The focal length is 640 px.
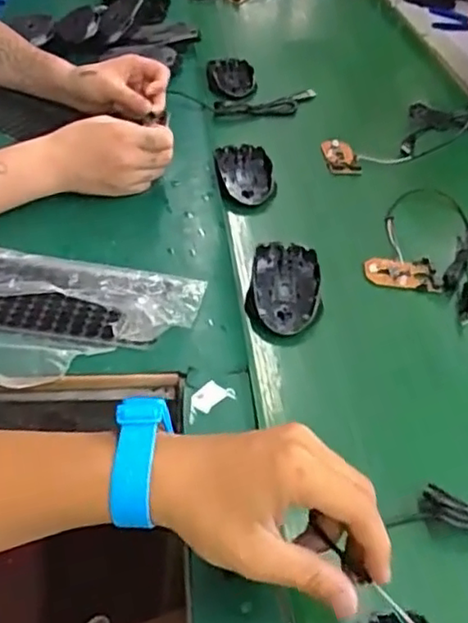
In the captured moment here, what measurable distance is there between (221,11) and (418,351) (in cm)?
75.6

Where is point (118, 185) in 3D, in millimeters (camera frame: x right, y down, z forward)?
(-115, -127, 632)

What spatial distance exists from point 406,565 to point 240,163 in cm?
45.8

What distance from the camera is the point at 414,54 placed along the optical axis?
1.313 meters

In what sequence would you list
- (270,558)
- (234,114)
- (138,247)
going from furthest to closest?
1. (234,114)
2. (138,247)
3. (270,558)

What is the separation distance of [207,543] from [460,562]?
0.605 feet

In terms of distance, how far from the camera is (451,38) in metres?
1.155

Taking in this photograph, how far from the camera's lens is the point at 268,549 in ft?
1.078

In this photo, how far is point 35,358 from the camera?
48.6cm

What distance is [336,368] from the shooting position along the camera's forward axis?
0.690m

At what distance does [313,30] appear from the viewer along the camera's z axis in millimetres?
1297

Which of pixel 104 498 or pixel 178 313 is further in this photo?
pixel 178 313

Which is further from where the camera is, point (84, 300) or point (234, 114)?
point (234, 114)

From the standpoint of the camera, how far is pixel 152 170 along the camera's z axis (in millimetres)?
639

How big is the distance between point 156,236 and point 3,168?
0.502ft

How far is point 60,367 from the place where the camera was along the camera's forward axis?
0.479m

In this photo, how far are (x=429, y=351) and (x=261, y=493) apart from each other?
1.379 feet

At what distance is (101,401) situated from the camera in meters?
0.498

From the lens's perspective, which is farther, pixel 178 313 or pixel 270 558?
pixel 178 313

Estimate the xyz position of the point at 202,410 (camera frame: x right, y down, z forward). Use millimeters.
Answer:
(-22, 70, 476)

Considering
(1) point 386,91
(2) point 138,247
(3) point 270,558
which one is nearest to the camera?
(3) point 270,558

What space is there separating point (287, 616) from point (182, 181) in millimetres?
440

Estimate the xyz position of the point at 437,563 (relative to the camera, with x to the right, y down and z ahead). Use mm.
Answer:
(128, 157, 425)
